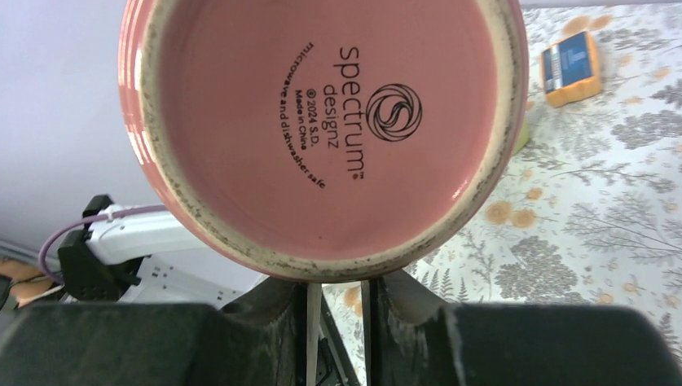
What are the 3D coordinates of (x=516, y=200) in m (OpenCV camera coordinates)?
(0.252, 0.011, 0.502)

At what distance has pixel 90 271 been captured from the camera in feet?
1.44

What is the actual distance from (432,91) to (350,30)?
2.0 centimetres

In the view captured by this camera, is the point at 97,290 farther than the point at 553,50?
No

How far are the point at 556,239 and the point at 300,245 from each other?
45.1 centimetres

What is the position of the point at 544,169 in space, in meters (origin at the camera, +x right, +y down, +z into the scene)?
(0.288, -0.033, 0.492)

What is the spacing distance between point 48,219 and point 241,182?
35.05 inches

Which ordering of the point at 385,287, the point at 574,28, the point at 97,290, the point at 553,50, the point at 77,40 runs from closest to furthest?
the point at 385,287
the point at 97,290
the point at 553,50
the point at 574,28
the point at 77,40

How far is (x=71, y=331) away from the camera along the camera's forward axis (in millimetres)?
32

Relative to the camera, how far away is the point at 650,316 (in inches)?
12.98

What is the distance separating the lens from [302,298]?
0.276 ft

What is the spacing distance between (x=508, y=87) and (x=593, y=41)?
1.916 ft

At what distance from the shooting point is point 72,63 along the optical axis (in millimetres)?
636

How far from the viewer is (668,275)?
33.5 cm

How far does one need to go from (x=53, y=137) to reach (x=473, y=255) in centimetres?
78.8

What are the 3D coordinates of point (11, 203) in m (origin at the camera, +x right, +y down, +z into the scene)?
(-0.658, 0.020, 0.700)

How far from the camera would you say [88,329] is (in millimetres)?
32

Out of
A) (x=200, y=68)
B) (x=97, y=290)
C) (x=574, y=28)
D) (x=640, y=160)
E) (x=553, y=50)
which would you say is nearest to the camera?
(x=200, y=68)

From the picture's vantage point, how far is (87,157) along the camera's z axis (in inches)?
27.84

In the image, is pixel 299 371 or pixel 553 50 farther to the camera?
pixel 553 50

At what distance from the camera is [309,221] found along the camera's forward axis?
78mm

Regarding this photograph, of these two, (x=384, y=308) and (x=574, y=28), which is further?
(x=574, y=28)

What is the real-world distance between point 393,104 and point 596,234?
1.448ft
